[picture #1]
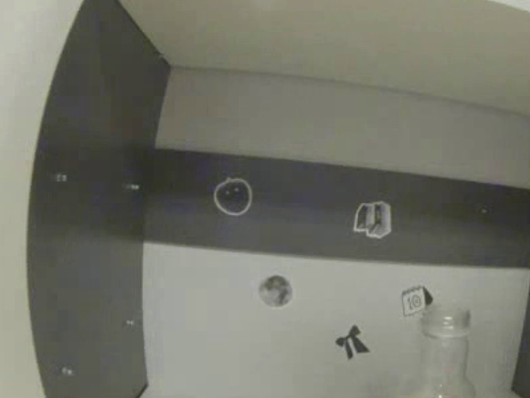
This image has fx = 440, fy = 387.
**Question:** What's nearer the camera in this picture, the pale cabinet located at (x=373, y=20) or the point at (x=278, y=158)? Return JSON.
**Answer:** {"result": "pale cabinet located at (x=373, y=20)"}

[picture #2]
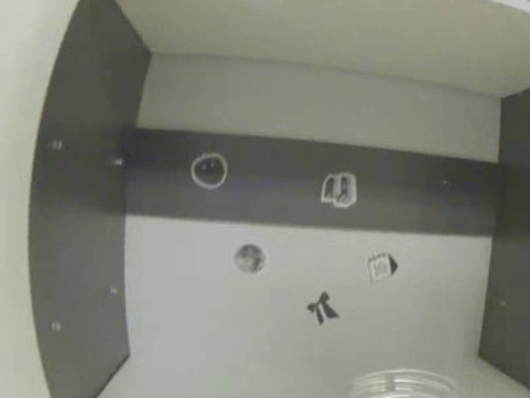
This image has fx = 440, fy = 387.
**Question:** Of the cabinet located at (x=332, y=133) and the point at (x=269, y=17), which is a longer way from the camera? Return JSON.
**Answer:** {"result": "cabinet located at (x=332, y=133)"}

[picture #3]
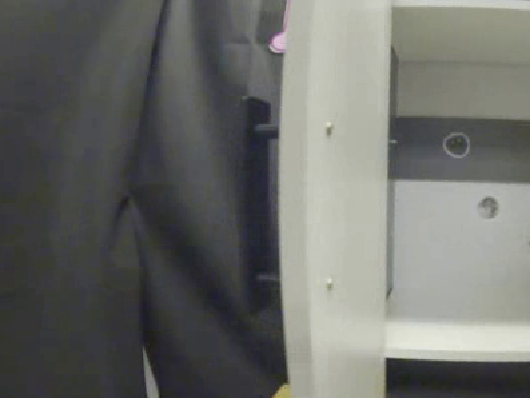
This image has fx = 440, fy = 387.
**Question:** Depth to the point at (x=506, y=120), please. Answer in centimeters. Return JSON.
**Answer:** {"result_cm": 64.0}

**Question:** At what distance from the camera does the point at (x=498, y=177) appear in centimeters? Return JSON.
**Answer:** {"result_cm": 65.2}

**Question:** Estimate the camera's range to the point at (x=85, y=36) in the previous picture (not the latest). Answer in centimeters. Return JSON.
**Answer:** {"result_cm": 34.2}

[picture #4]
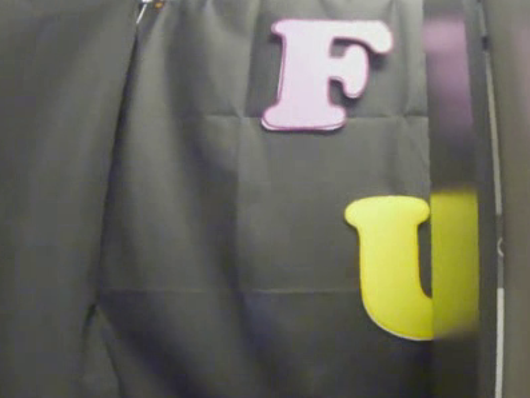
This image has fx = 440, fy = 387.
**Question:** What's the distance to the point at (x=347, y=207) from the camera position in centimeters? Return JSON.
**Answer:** {"result_cm": 86.6}

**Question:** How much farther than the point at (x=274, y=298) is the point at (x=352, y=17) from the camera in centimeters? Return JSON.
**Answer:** {"result_cm": 19.8}

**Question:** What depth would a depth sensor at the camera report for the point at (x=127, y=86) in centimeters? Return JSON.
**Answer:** {"result_cm": 97.8}

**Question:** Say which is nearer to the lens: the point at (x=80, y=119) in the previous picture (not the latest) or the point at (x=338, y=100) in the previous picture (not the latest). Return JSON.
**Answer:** {"result": "point at (x=338, y=100) in the previous picture (not the latest)"}

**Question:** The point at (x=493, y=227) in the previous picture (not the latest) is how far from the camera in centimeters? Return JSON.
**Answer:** {"result_cm": 65.9}

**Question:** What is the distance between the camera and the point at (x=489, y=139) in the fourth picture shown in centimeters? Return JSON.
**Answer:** {"result_cm": 33.1}

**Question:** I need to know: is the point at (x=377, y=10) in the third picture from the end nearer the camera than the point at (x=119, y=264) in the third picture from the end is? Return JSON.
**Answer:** {"result": true}

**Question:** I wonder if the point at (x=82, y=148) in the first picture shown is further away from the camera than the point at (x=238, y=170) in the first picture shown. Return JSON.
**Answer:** {"result": false}

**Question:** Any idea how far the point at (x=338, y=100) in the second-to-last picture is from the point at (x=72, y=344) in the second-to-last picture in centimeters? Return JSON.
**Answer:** {"result_cm": 89.8}

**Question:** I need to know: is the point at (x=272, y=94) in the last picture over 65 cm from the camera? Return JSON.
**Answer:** {"result": true}

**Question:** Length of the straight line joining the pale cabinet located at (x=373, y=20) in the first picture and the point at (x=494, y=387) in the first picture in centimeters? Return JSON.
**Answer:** {"result_cm": 55.5}

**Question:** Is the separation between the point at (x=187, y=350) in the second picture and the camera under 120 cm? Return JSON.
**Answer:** {"result": true}

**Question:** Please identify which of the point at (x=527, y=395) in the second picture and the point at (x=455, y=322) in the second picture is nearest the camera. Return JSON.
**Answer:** {"result": "point at (x=527, y=395) in the second picture"}

